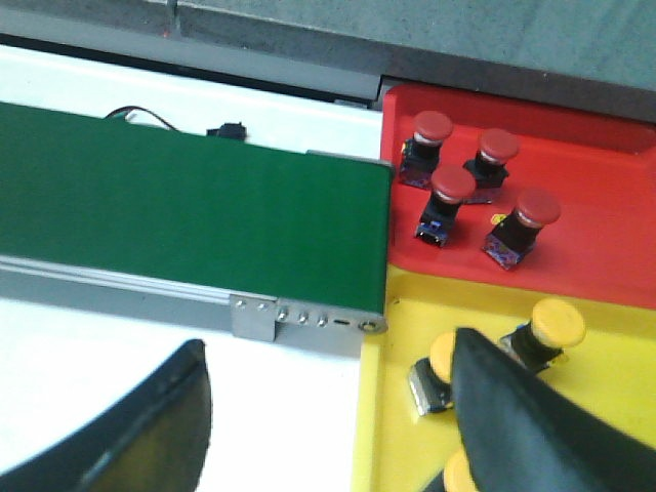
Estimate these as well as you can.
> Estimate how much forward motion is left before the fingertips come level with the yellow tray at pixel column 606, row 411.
229 mm in the pointing direction.
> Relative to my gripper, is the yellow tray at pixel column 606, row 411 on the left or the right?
Right, judging by the image.
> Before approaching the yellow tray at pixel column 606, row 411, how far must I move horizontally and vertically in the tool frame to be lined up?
Move 216 mm to the right and 200 mm down.
